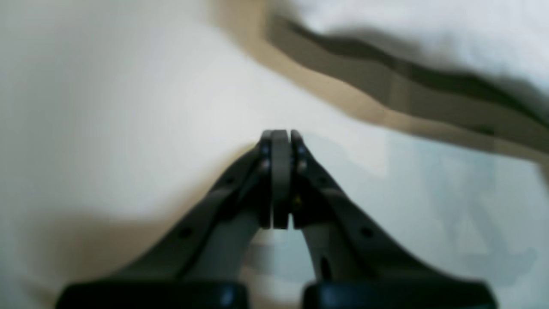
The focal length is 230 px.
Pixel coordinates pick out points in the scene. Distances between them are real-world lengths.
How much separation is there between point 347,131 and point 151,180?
116 millimetres

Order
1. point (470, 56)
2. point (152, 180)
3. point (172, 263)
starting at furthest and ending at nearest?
point (152, 180), point (470, 56), point (172, 263)

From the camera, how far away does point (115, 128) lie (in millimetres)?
139

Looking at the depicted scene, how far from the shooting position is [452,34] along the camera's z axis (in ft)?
0.325

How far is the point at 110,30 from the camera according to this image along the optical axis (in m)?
0.135

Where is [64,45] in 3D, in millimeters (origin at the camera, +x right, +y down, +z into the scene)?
(-132, -69, 141)

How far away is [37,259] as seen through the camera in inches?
6.32

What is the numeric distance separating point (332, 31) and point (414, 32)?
0.037 meters

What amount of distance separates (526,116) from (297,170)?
0.108 meters

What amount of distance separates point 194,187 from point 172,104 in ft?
0.161

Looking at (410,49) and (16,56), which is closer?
(410,49)

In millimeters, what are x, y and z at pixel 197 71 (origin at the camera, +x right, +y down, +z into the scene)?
(-45, -47, 129)

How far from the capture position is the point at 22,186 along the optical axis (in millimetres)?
155

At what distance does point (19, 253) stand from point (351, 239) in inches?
9.18

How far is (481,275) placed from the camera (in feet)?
0.375

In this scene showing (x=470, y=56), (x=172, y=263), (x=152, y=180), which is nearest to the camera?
(x=172, y=263)

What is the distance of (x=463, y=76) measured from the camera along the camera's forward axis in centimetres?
10.6

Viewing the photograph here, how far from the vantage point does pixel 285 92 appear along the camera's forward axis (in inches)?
4.79

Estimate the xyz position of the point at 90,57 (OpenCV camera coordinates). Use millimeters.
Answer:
(-114, -60, 139)

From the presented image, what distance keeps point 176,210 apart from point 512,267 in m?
0.178

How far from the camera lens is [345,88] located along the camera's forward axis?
116mm

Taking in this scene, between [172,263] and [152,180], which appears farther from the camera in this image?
[152,180]

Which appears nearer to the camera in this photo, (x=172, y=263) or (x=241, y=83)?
(x=172, y=263)
